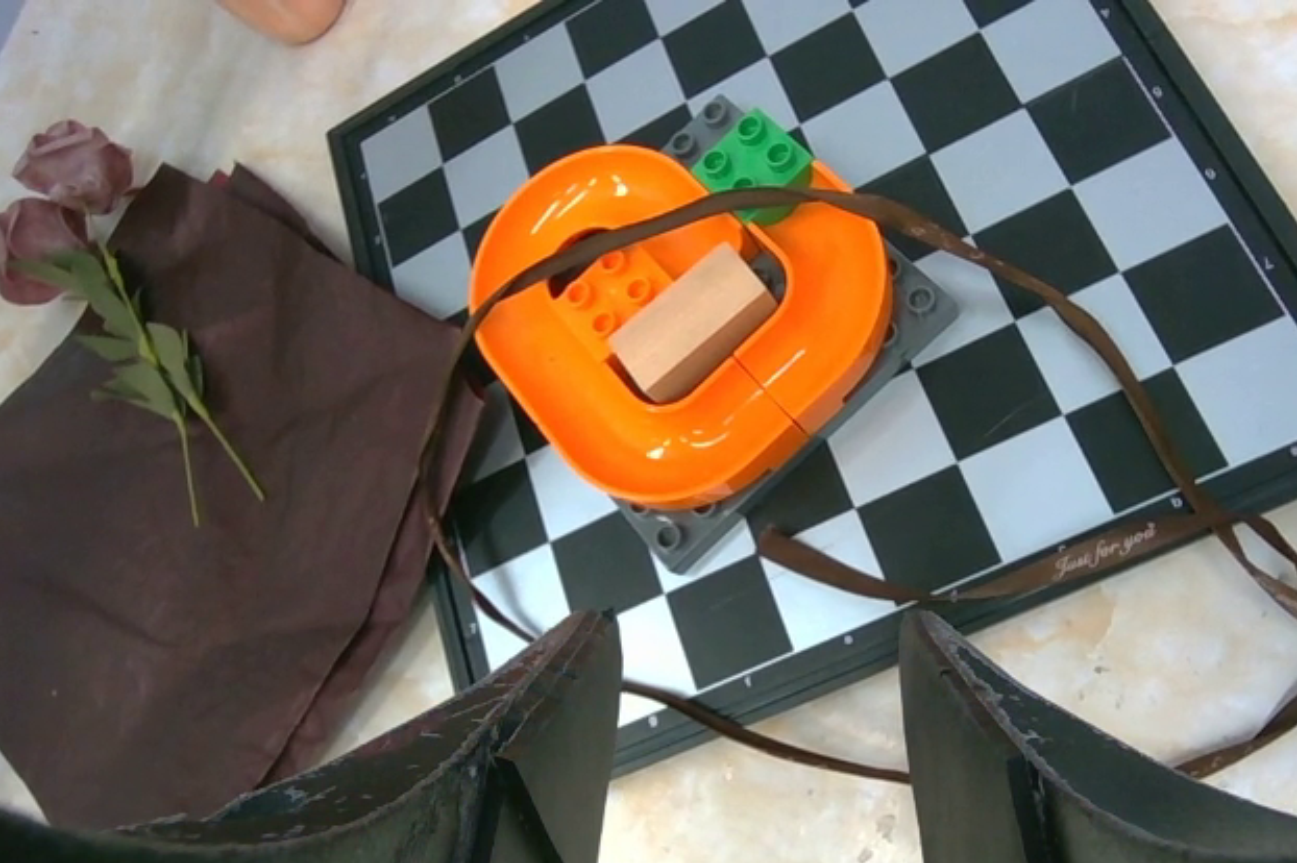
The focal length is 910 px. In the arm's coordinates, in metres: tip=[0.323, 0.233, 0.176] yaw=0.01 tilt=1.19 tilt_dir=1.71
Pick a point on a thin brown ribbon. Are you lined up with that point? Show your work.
Thin brown ribbon: pixel (1104, 553)
Going straight down, the gripper lands at: (909, 707)
Gap right in the picture ≈ 0.063 m
Gap up in the picture ≈ 0.039 m
Picture right, in the arm's axes = (cos(yaw), sin(yaw)) = (cos(0.01), sin(0.01)) = (1.000, 0.010)
Picture up, in the arm's axes = (-sin(yaw), cos(yaw)) = (-0.010, 1.000)
Move = gap right × picture right + gap up × picture up = 0.063 × (1.000, 0.010) + 0.039 × (-0.010, 1.000) = (0.063, 0.040) m
New position = tip + move = (0.323, 0.233) + (0.063, 0.040) = (0.386, 0.273) m
Distance to move = √(0.063² + 0.040²) = 0.075 m
Lined up (within 0.02 m)? 0.075 ≥ 0.02, so no
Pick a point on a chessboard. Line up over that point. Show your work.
Chessboard: pixel (1018, 113)
Going straight down, the gripper lands at: (909, 707)
Gap right in the picture ≈ 0.052 m
Gap up in the picture ≈ 0.194 m
Picture right, in the arm's axes = (cos(yaw), sin(yaw)) = (cos(0.01), sin(0.01)) = (1.000, 0.010)
Picture up, in the arm's axes = (-sin(yaw), cos(yaw)) = (-0.010, 1.000)
Move = gap right × picture right + gap up × picture up = 0.052 × (1.000, 0.010) + 0.194 × (-0.010, 1.000) = (0.050, 0.195) m
New position = tip + move = (0.323, 0.233) + (0.050, 0.195) = (0.373, 0.428) m
Distance to move = √(0.050² + 0.195²) = 0.201 m
Lined up already (within 0.02 m)? 0.201 ≥ 0.02, so no
